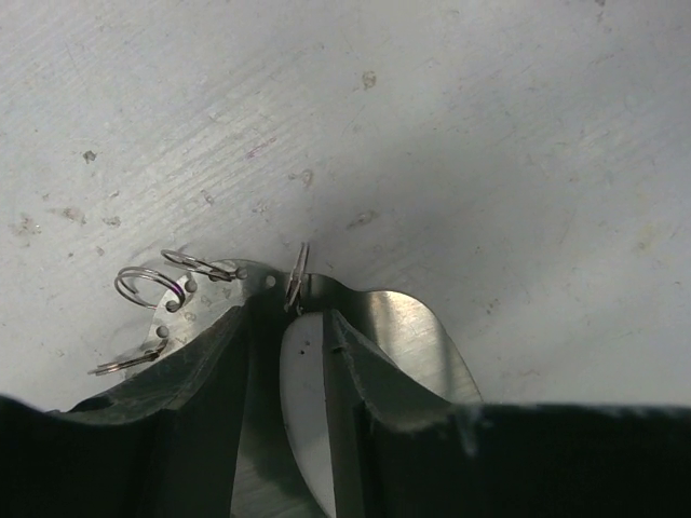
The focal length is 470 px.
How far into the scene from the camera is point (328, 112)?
0.151 metres

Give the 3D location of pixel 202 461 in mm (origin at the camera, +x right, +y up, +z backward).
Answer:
(-27, -38, -85)

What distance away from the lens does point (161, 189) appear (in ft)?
0.490

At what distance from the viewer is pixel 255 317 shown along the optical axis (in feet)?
0.519

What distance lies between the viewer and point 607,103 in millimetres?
160

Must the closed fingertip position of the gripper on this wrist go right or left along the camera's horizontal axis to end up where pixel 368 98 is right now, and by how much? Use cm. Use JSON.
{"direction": "right", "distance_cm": 2.7}

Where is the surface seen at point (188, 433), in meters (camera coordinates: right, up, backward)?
(-0.026, -0.029, -0.075)

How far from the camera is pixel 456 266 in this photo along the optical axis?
0.534ft

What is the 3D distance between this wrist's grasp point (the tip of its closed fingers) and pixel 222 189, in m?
0.047

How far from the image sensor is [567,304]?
169 millimetres

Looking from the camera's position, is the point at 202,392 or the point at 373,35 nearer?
the point at 202,392

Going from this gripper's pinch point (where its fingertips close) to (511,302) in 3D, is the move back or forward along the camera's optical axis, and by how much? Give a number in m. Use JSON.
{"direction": "forward", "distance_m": 0.019}

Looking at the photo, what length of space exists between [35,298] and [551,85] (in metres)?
0.186

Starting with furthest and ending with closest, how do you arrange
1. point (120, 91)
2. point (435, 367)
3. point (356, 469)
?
1. point (435, 367)
2. point (120, 91)
3. point (356, 469)

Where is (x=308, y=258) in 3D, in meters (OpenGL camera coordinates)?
(-0.013, 0.000, -0.158)

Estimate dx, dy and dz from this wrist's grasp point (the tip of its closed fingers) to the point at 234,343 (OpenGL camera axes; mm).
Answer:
(-10, -4, 27)

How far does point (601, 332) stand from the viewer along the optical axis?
0.563 feet

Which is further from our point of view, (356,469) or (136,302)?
(136,302)

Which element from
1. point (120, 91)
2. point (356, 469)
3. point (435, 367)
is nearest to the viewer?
point (356, 469)

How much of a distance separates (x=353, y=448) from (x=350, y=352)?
0.114 ft

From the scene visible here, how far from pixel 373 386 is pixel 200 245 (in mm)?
91

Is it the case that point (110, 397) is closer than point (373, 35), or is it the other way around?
point (110, 397)

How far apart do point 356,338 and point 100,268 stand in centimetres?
9.4

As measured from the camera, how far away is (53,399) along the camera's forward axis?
15.6 cm

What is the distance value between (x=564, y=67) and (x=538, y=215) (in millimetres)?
48

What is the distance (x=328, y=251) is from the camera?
0.158m

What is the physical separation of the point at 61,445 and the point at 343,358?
0.212 feet
